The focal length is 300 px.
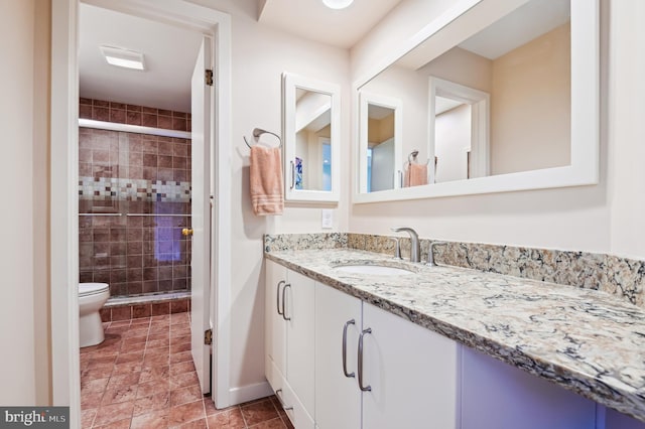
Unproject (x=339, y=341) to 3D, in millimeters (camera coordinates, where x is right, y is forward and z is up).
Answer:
(53, 942, -404)

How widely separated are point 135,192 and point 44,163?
2477 mm

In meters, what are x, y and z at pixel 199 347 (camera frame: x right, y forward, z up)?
(-0.75, 1.80, -0.81)

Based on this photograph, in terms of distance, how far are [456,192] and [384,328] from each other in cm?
73

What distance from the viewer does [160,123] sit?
3486 mm

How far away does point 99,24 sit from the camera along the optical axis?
1995 millimetres

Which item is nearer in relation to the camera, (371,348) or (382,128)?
(371,348)

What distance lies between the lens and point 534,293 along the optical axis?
79 cm

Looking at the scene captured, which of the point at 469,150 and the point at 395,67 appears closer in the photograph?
the point at 469,150

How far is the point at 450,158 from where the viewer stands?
1.28m

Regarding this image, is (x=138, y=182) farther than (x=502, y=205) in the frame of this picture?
Yes

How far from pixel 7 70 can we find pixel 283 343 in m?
1.39

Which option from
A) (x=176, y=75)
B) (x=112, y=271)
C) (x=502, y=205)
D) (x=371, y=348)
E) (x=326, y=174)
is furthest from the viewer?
(x=112, y=271)

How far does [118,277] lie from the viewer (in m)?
3.30

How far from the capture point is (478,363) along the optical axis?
0.55 meters

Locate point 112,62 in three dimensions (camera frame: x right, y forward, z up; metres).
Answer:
(-1.75, 2.48, 1.26)

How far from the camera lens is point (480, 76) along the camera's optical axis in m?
1.14

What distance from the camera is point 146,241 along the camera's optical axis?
3.47m

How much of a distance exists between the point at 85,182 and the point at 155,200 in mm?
681

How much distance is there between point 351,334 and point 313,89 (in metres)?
1.46

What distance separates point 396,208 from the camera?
5.17 feet

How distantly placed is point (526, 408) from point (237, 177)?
1475 mm

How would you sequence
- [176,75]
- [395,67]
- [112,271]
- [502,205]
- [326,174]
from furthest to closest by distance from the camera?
[112,271] > [176,75] > [326,174] > [395,67] > [502,205]
